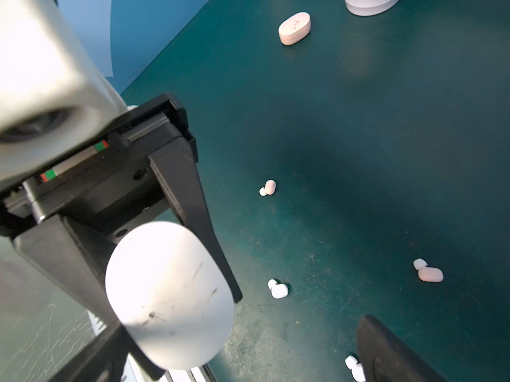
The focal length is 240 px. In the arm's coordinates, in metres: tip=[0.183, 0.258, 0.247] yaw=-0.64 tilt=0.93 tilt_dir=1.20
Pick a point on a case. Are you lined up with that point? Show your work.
Case: pixel (169, 304)
Spot straight below the gripper: (234, 328)
Offset right in the picture ≈ -0.019 m
Offset up in the picture ≈ 0.008 m
Picture right, in the arm's axes = (cos(yaw), sin(yaw)) = (cos(-0.64), sin(-0.64)) = (0.802, -0.597)
Picture up, in the arm's axes = (-sin(yaw), cos(yaw)) = (0.597, 0.802)
Move = offset right * picture right + offset up * picture up = -0.019 * (0.802, -0.597) + 0.008 * (0.597, 0.802) = (-0.010, 0.018) m
Target = tip + move = (0.183, 0.258) + (-0.010, 0.018) = (0.173, 0.276) m
Length of the move = sqrt((-0.010)^2 + 0.018^2) = 0.021 m
Lined up (within 0.02 m)? 0.021 >= 0.02, so no
